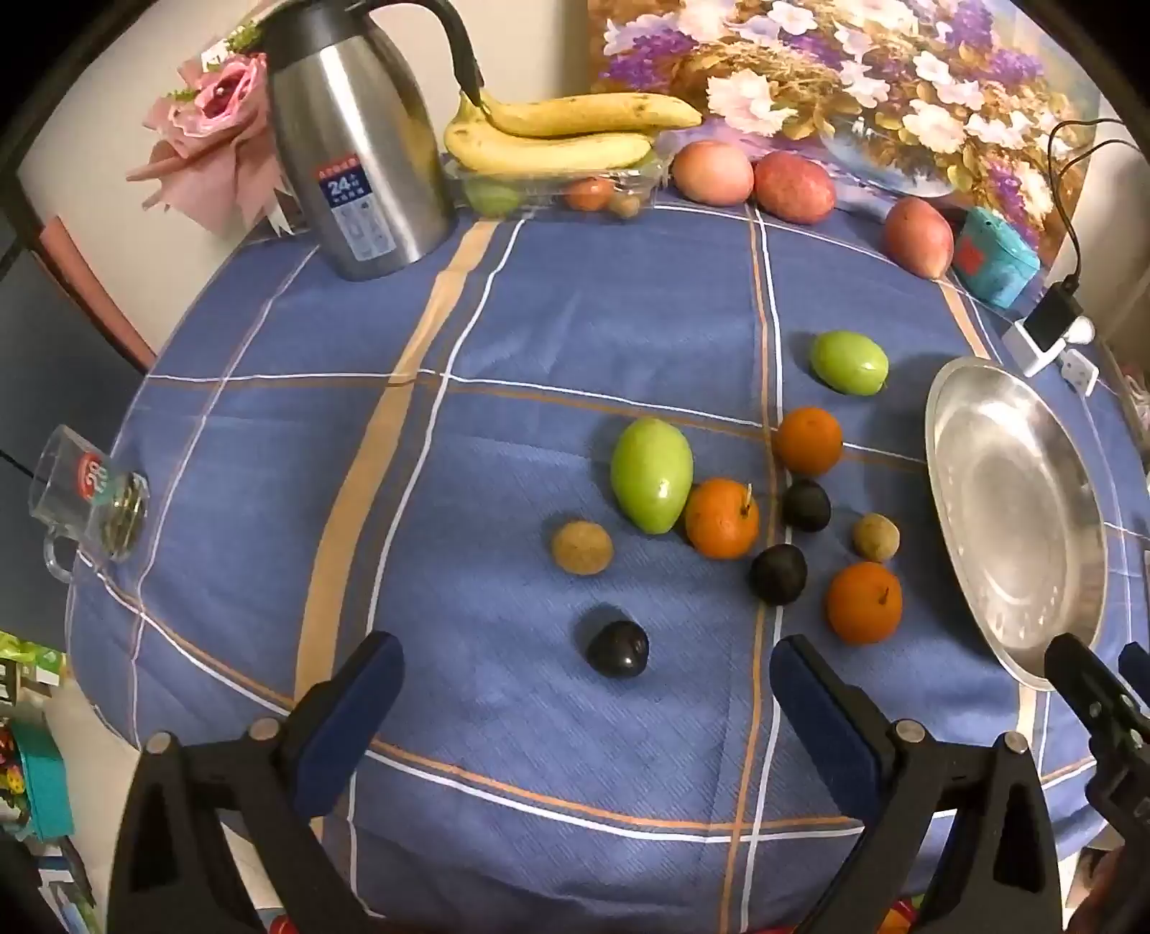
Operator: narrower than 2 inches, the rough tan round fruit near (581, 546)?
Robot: Yes.
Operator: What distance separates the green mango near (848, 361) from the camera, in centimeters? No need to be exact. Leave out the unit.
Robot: 21
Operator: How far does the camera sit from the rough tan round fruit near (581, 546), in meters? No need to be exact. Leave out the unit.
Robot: 0.19
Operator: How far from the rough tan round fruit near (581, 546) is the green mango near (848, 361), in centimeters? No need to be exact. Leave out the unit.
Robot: 19
